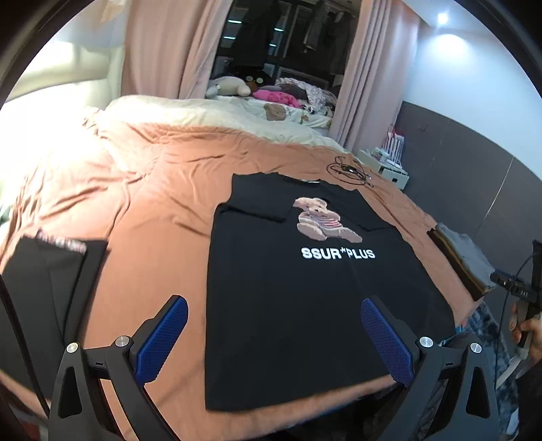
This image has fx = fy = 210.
Point x=147, y=273 sits 308 mm from the camera.
The distance between the lens and point x=168, y=317 is 85 mm.
In this image, the depth of point x=115, y=113 is roughly 694 mm.
The picture puts point x=292, y=384 at a depth of 220 mm.
